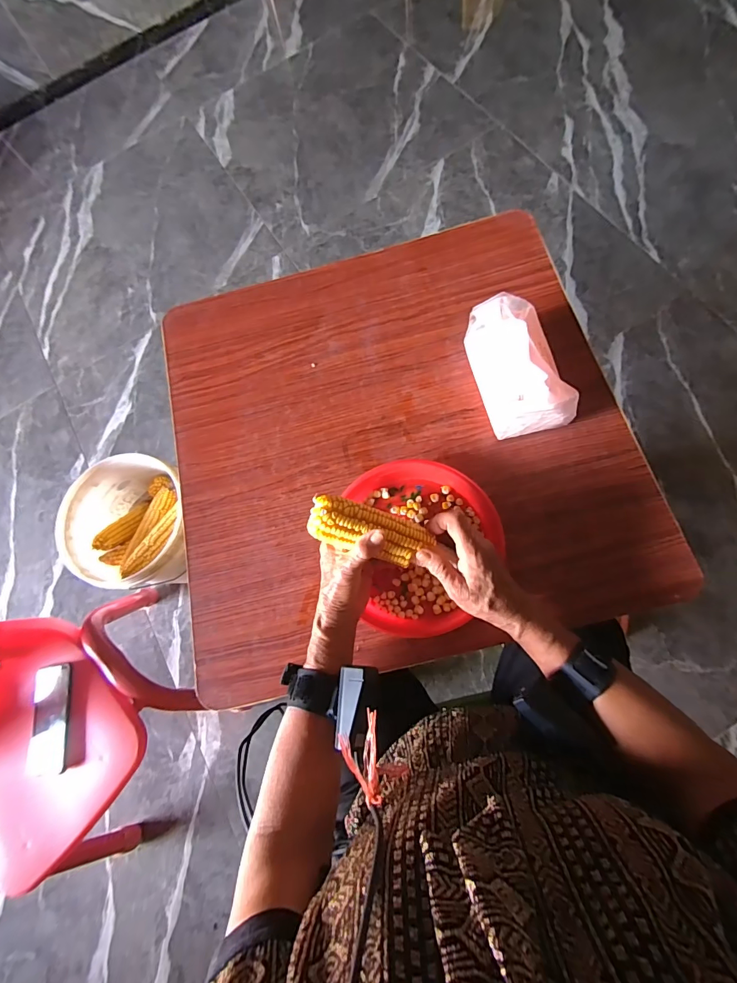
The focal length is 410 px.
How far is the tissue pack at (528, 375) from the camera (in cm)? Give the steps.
Edges: (495, 295), (543, 431)
Actual span ≈ 18.0 cm
Apparent span = sqrt((543 - 495)^2 + (431 - 295)^2) = 144 px
Distance = focal length * actual span / apparent span = 410 * 18.0 / 144 = 51.2 cm
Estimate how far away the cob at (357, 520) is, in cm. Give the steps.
Edges: (311, 508), (436, 546)
Actual span ≈ 13.7 cm
Apparent span = sqrt((436 - 311)^2 + (546 - 508)^2) = 131 px
Distance = focal length * actual span / apparent span = 410 * 13.7 / 131 = 42.9 cm
